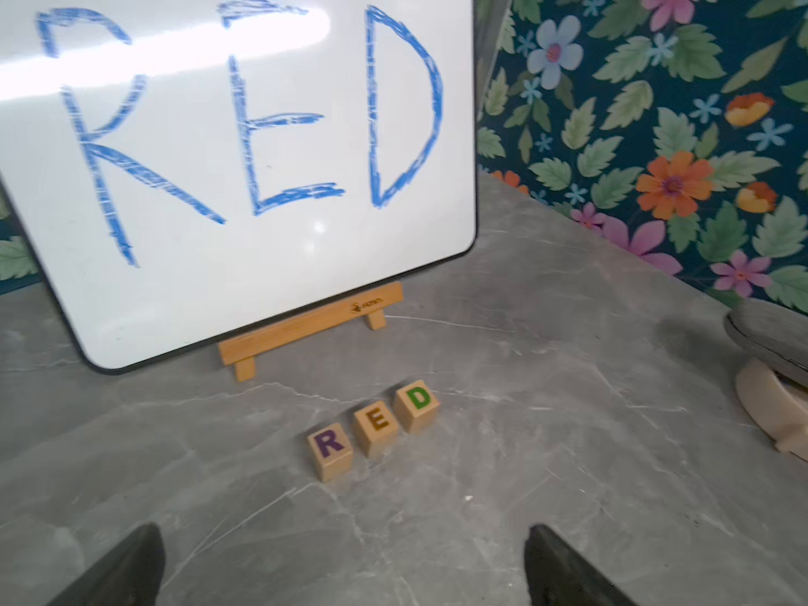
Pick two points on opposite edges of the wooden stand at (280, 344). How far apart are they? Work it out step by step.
Physical size ≈ 16.8 cm
Endpoints: (224, 364), (383, 308)
Apparent size = √((383 − 224)² + (364 − 308)²) = 169 px
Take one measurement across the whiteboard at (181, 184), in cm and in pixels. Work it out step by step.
Physical size ≈ 42.5 cm
Endpoints: (3, 184), (475, 184)
Apparent size = 475 − 3 = 472 px
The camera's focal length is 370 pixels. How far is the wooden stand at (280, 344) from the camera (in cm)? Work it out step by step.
Depth = focal length × physical size ÷ apparent size = 370 × 16.8 ÷ 169 = 36.8 cm
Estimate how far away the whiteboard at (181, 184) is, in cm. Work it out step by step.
Depth = focal length × physical size ÷ apparent size = 370 × 42.5 ÷ 472 = 33.3 cm
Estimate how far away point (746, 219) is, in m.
0.48
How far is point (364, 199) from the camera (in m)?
0.38
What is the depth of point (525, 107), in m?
0.64
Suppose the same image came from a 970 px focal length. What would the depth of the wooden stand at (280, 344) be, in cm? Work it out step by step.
Depth = focal length × physical size ÷ apparent size = 970 × 16.8 ÷ 169 = 96.4 cm
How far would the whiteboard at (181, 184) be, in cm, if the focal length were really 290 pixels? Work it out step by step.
Depth = focal length × physical size ÷ apparent size = 290 × 42.5 ÷ 472 = 26.1 cm
